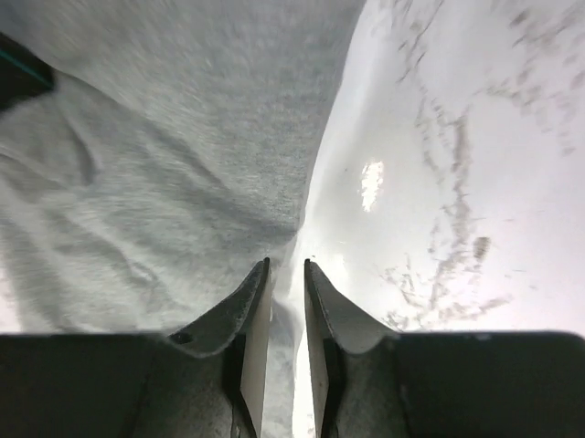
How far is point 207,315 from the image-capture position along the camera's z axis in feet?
0.298

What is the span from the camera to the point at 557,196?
0.184 m

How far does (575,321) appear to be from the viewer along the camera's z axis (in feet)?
0.689

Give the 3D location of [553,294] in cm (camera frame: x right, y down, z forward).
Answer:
(15.2, 4.3, 20.5)

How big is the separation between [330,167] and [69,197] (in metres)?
0.155

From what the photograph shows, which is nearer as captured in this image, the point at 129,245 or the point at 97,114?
the point at 97,114

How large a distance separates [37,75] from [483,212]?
0.763 feet

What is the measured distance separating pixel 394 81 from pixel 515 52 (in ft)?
0.179

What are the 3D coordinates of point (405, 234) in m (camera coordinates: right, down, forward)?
(0.064, 0.008, 0.200)

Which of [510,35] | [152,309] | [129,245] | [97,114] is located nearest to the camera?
[510,35]

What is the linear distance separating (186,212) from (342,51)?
0.119m

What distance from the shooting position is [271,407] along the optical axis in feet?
0.847

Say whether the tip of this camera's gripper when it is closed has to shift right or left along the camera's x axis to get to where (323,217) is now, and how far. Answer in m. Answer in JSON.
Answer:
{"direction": "right", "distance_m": 0.020}

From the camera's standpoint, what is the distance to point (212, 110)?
0.603 feet

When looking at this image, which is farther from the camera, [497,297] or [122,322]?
[122,322]

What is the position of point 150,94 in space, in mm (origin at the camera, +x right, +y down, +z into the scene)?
(-73, -65, 183)

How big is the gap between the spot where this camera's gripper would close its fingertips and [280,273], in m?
0.070

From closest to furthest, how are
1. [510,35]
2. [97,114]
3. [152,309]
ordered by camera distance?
[510,35] < [97,114] < [152,309]

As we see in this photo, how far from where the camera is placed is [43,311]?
0.811ft

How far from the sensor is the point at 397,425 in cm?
3.0

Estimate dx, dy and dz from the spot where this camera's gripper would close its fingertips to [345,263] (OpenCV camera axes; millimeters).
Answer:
(34, 5, 61)

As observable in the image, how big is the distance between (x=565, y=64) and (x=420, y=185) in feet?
0.268

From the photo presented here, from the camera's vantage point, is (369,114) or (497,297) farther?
(497,297)

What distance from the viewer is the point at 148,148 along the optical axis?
19.5 cm

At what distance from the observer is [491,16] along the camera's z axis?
0.157 metres

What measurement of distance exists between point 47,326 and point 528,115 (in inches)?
12.51

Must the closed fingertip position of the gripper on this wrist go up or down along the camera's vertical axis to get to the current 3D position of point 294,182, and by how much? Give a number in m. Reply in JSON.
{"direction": "up", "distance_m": 0.041}
